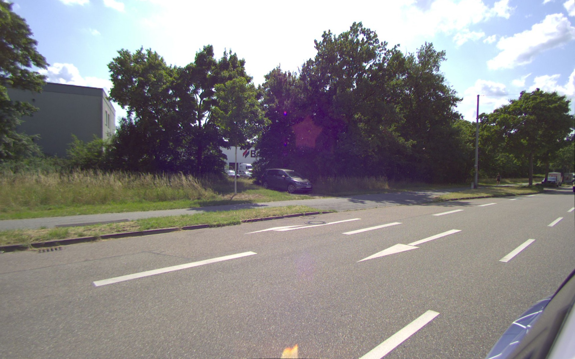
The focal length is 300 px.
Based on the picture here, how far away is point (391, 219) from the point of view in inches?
419

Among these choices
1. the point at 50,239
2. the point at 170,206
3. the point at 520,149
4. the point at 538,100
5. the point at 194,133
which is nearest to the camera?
the point at 50,239

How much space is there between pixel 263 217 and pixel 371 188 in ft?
53.7

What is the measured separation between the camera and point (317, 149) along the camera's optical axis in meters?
31.0

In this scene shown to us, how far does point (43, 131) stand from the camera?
28511 mm

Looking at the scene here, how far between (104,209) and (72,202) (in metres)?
1.82

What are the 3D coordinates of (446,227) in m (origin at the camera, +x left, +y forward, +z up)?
(-5.02, 9.13, -1.51)

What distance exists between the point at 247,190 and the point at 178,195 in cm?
609

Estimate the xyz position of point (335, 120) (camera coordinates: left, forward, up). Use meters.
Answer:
(-4.81, 27.55, 4.97)

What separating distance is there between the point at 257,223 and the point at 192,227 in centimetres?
204

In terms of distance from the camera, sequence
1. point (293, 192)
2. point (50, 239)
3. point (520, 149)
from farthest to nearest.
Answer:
point (520, 149)
point (293, 192)
point (50, 239)

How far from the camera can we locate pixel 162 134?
85.2 ft

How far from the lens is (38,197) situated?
1121 cm

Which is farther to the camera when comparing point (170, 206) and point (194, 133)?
point (194, 133)

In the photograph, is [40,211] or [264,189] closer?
[40,211]

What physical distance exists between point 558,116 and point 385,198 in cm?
2877

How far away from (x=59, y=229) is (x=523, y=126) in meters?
42.5

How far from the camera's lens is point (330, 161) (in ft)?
85.1

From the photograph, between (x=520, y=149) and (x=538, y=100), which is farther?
(x=520, y=149)

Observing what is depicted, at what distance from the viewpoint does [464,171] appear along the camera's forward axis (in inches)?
1655

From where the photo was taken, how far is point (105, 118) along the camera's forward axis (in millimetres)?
33747

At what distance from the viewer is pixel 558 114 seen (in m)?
32.4

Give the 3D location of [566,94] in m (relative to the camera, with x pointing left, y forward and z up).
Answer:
(-33.23, 34.91, 9.20)
